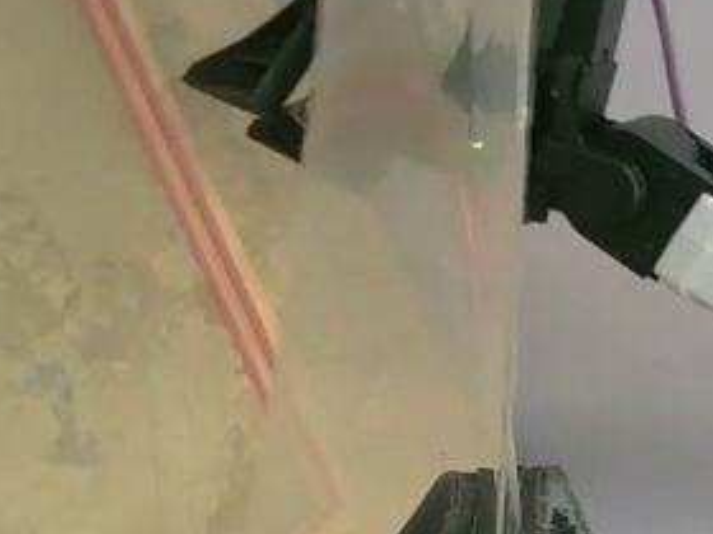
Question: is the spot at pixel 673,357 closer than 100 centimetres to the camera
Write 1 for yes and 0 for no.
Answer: 1

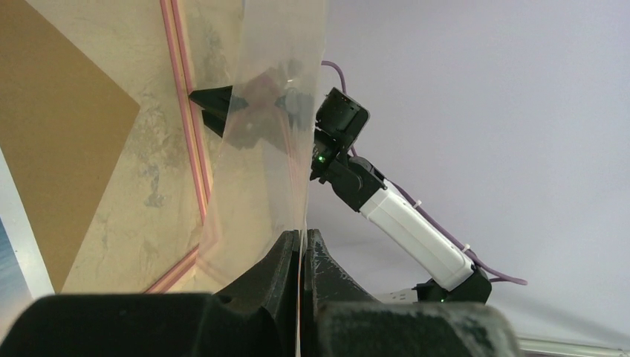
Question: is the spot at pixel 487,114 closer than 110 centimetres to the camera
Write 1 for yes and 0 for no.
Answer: 1

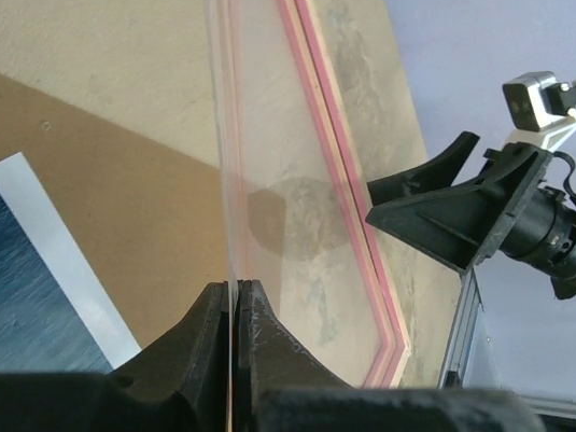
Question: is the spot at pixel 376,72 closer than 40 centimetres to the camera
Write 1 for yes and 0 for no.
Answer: 0

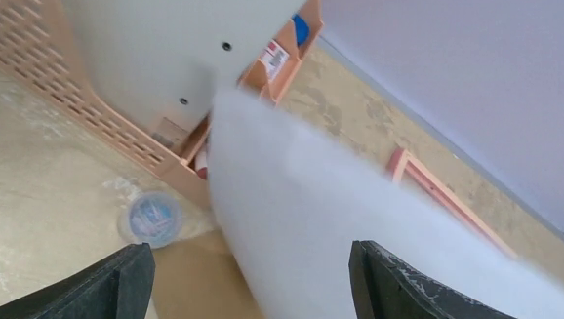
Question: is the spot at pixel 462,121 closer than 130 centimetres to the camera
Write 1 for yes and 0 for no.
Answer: 1

